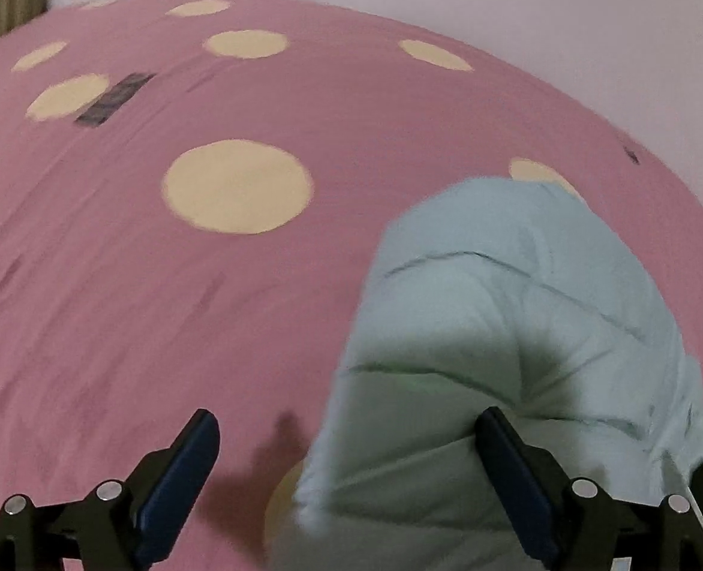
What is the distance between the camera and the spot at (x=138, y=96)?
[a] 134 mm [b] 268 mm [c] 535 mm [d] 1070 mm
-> b
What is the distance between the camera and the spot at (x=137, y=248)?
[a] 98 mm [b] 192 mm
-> b
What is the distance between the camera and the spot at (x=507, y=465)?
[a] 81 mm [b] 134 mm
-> a
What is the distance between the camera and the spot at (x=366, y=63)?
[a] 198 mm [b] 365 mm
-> b
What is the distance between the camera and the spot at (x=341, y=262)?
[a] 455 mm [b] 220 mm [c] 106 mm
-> b
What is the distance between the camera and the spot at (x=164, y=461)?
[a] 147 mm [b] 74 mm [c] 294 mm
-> b
